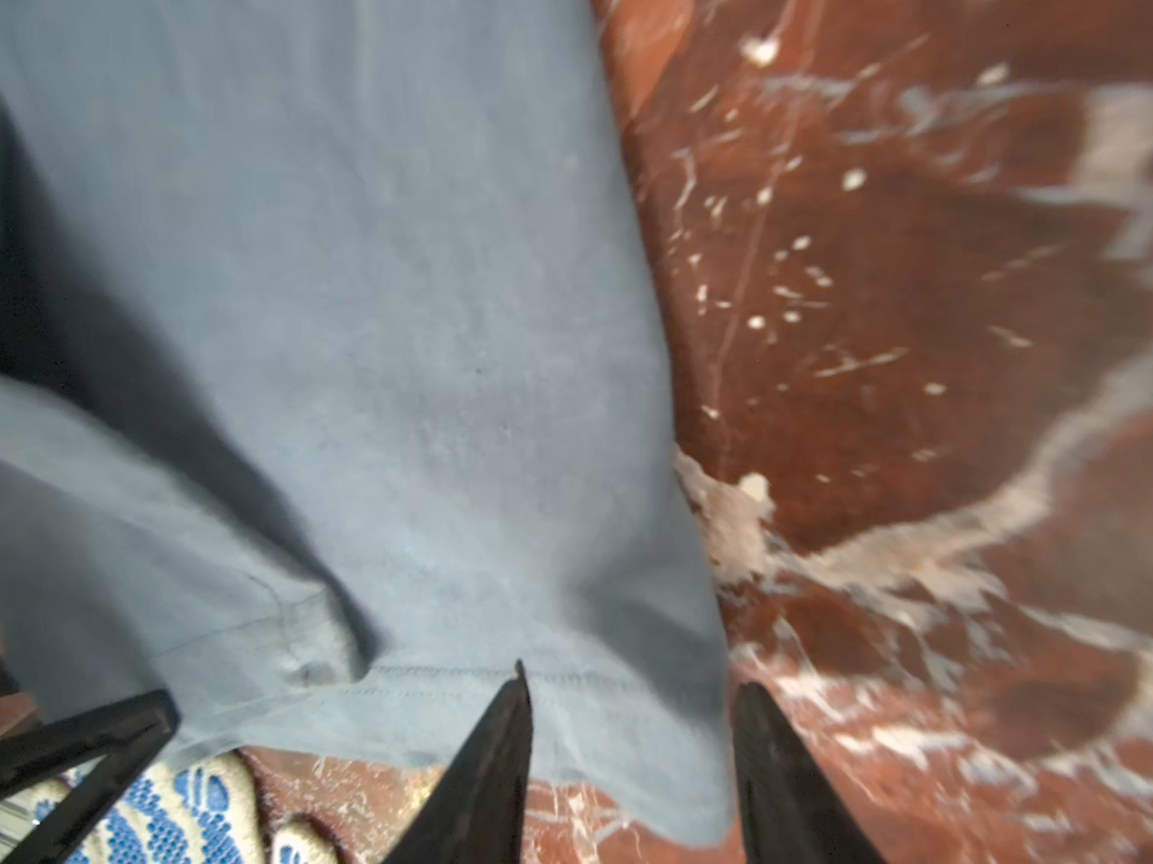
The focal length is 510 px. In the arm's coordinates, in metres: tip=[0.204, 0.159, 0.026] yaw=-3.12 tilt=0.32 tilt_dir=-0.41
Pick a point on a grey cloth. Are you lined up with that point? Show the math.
Grey cloth: pixel (292, 375)
Spot straight below the gripper: (635, 663)
Offset right in the image ≈ -0.070 m
Offset up in the image ≈ 0.053 m
Image right, in the arm's axes = (cos(yaw), sin(yaw)) = (cos(-3.12), sin(-3.12)) = (-1.000, -0.022)
Image up, in the arm's axes = (-sin(yaw), cos(yaw)) = (0.022, -1.000)
Move = offset right × image right + offset up × image up = -0.070 × (-1.000, -0.022) + 0.053 × (0.022, -1.000) = (0.071, -0.051) m
Goal = tip + move = (0.204, 0.159) + (0.071, -0.051) = (0.275, 0.108) m
Distance to move = √(0.071² + (-0.051)²) = 0.087 m
Lined up (within 0.02 m)? 0.087 ≥ 0.02, so no
